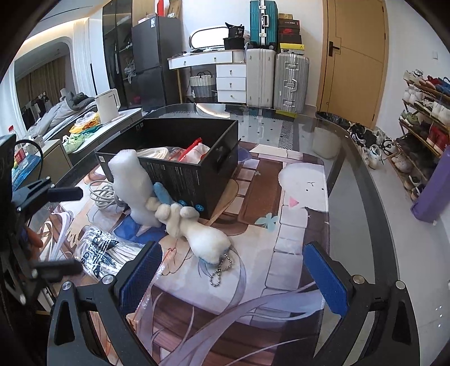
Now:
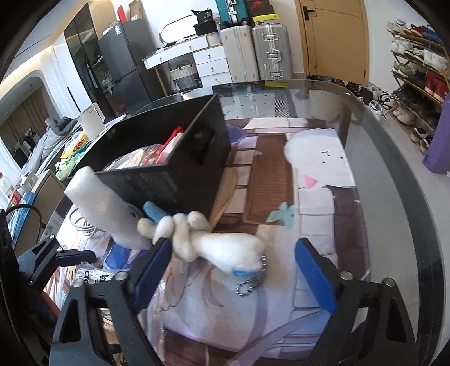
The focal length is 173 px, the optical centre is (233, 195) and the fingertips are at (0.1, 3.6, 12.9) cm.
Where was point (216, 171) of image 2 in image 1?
[224, 180]
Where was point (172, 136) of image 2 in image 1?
[194, 144]
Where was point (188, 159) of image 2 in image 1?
[211, 165]
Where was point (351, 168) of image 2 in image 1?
[328, 198]
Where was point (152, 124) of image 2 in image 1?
[178, 129]
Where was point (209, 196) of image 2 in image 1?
[216, 197]
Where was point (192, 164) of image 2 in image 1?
[211, 170]
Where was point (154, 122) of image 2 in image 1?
[180, 128]
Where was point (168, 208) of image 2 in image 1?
[184, 198]
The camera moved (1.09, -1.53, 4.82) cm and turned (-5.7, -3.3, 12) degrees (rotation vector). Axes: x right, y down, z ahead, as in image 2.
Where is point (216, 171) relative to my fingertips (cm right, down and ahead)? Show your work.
Match in image 1: (224, 180)
Lens distortion: small
Corrected for the turn = (224, 180) rotated by (5.7, 3.3, -12) degrees = (229, 164)
Shift in x = 229 - 216 = 13 px
Pixels from centre = 229 - 233 = -4 px
Depth = (focal length · move right - pixels from centre · move ahead) / shift = (173 · 1.09 - (-4) · 4.82) / 13 = (188.57 - (-19.28)) / 13 = 207.85 / 13 = 16.0 cm
Right of the camera = (x - centre x) · depth / focal length = (216 - 233) · 16.0 / 173 = -1.6 cm
Down from the camera = (y - centre y) · depth / focal length = (171 - 195) · 16.0 / 173 = -2.2 cm
Offset = (right, down, depth) - fingertips = (-1.6, -2.2, 16.0) - (0.1, 3.6, 12.9) = (-1.7, -5.8, 3.1) cm
If I closed now, would that point be between the fingertips? no
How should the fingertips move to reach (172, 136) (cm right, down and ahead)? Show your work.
Match in image 1: (194, 144)
Lens distortion: too large to triangulate
Depth by eye ≈ 18.1 cm
Right of the camera ≈ -7.0 cm
Down from the camera ≈ -6.8 cm
Offset = (right, down, depth) - fingertips = (-7.0, -6.8, 18.1) - (0.1, 3.6, 12.9) = (-7.1, -10.4, 5.2) cm
If I closed now, would that point be between the fingertips? no
